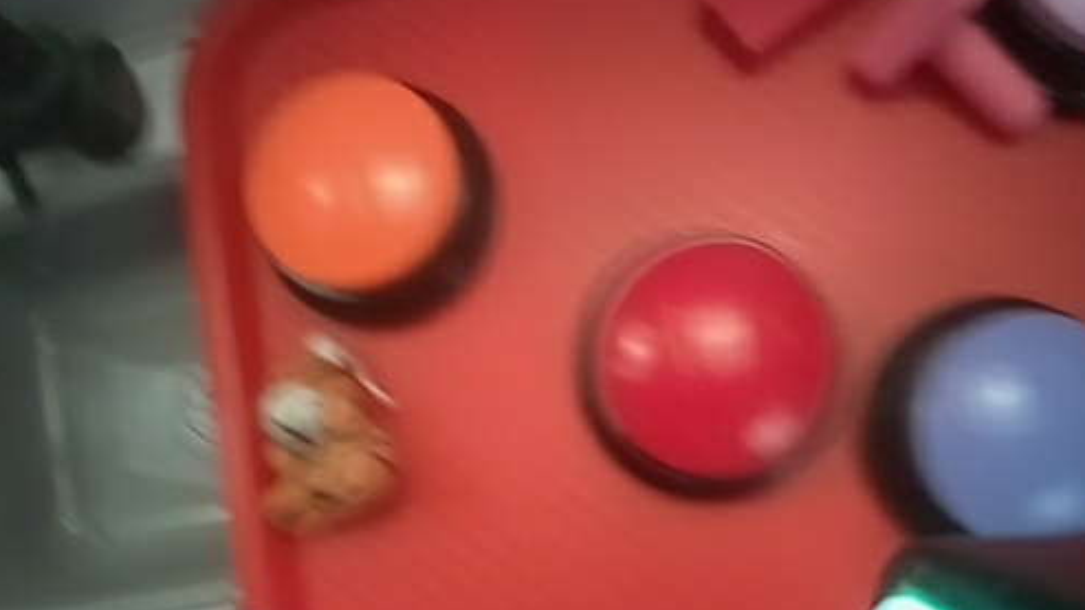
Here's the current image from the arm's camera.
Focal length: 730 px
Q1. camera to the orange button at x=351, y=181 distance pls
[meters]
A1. 0.230 m

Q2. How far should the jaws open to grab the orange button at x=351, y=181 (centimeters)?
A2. 7.2 cm

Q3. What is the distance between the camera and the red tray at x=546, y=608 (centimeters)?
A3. 25.0 cm

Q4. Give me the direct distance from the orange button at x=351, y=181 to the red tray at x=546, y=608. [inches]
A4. 6.1 in

